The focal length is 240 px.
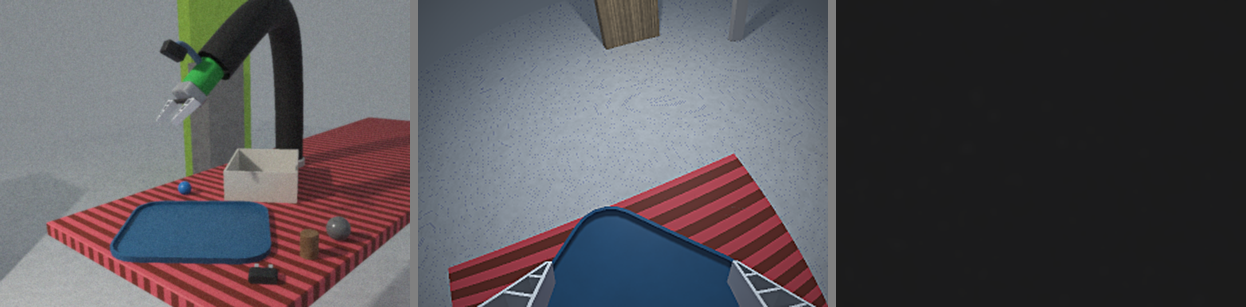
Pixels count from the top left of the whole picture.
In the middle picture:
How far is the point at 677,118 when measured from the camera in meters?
1.497

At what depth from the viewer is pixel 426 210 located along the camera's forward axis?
4.330 feet

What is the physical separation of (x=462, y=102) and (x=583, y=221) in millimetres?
2415

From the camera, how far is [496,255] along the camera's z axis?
32.8 centimetres

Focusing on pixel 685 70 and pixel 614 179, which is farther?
pixel 685 70

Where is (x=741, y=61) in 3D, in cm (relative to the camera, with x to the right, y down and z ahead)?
(102.5, -83.2, 185.9)

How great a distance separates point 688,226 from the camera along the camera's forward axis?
324mm

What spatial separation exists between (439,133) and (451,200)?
90.6cm

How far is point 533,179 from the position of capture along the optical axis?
4.440 feet

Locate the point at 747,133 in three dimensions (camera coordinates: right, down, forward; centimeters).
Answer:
(76.1, -13.8, 136.5)

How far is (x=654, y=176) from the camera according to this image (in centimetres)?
126.2

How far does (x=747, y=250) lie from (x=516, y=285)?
12.18 inches

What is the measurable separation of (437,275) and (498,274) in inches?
50.43

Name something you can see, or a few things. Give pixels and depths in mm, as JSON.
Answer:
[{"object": "tray", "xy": [636, 288], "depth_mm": 277}]

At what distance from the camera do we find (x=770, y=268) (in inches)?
10.47

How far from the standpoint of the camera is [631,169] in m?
1.305
